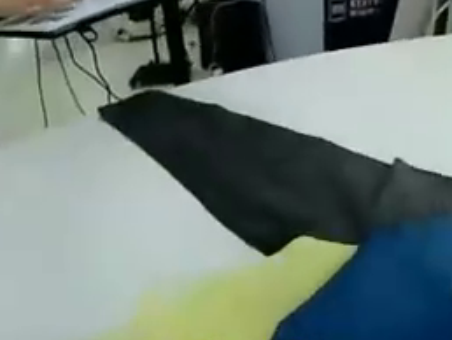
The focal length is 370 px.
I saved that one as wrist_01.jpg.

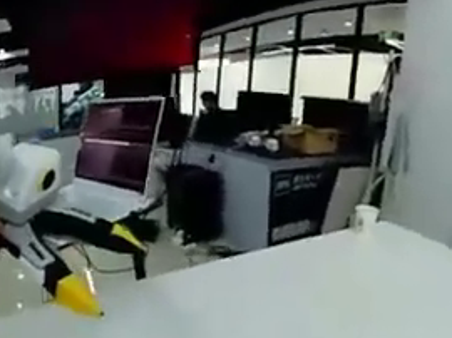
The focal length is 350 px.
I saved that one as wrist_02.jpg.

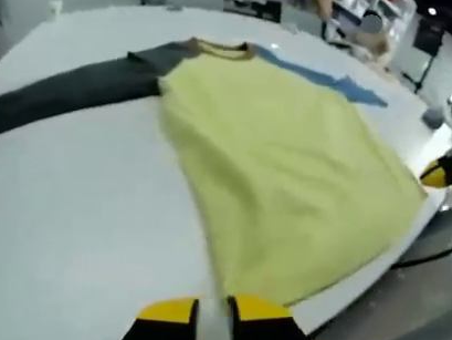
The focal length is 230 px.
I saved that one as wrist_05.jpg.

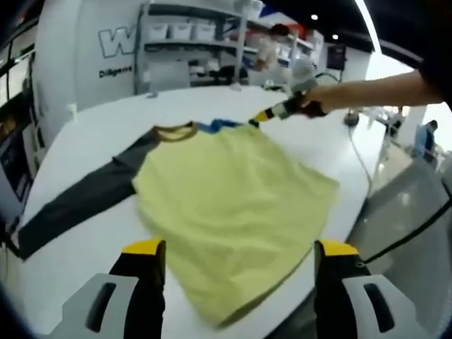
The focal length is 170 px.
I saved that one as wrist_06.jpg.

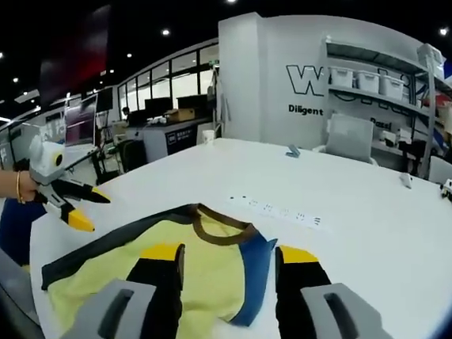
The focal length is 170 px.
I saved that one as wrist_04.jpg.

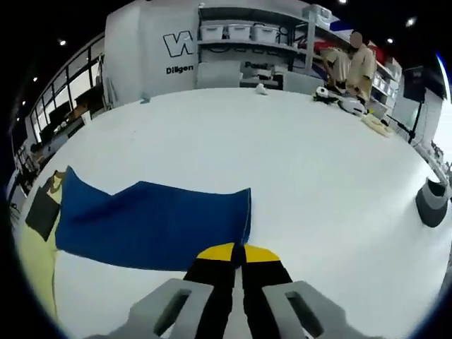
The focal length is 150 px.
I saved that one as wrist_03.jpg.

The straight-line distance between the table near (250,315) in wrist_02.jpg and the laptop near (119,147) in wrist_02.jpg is 53.5 centimeters.
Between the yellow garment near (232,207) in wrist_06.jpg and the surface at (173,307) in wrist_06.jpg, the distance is 16.9 centimeters.
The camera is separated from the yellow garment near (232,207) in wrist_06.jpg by 26.0 centimeters.
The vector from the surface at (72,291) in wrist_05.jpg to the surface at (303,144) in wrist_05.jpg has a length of 25.8 centimeters.
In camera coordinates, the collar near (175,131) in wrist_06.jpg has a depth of 45.8 centimeters.
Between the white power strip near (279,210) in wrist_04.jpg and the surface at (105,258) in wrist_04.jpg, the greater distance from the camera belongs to the white power strip near (279,210) in wrist_04.jpg.
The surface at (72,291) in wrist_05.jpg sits 10.4 centimeters from the camera.
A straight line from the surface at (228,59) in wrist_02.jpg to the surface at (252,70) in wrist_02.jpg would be 71.2 centimeters long.
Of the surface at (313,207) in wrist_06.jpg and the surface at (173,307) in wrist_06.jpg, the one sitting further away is the surface at (313,207) in wrist_06.jpg.
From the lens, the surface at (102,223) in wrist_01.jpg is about 26.9 centimeters away.
